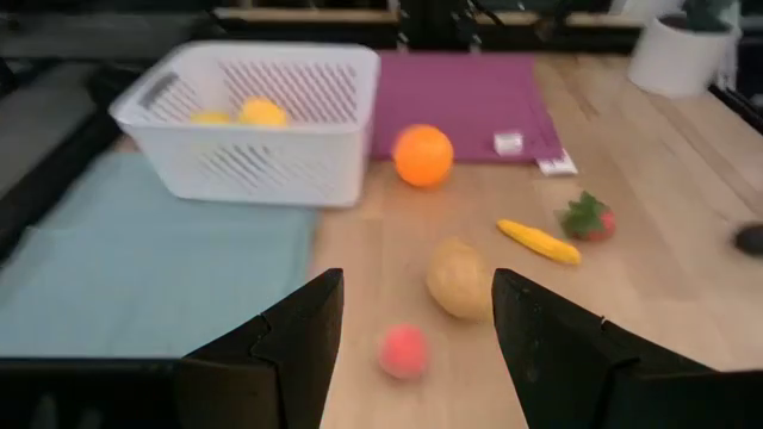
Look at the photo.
Q: To back off from the strawberry near column 589, row 216, should the gripper head right or left in the camera's view?
A: left
Q: Where should a highlight box go to cover the strawberry near column 589, row 216, left or right?
A: right
